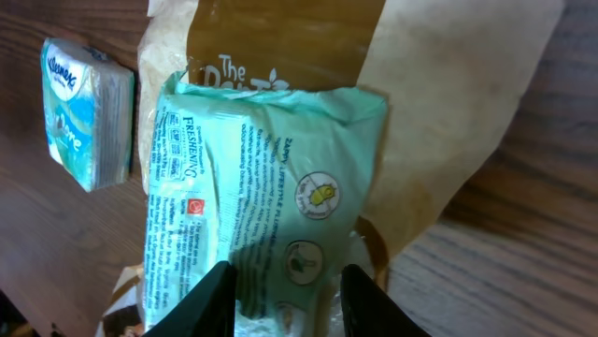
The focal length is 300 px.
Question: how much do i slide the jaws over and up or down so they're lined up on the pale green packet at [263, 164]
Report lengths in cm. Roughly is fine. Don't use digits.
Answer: Left by one centimetre and up by four centimetres.

